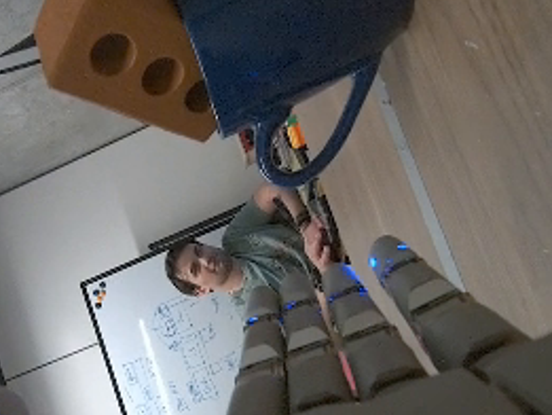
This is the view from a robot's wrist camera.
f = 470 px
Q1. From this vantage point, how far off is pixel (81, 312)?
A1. 2.48 m

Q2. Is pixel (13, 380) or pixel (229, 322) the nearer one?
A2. pixel (229, 322)

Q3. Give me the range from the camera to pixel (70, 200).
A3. 2.57 m

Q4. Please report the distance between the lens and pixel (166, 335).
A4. 2.10 m

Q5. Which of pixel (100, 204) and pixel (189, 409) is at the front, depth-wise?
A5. pixel (189, 409)

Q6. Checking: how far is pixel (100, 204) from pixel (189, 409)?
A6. 1.19 m

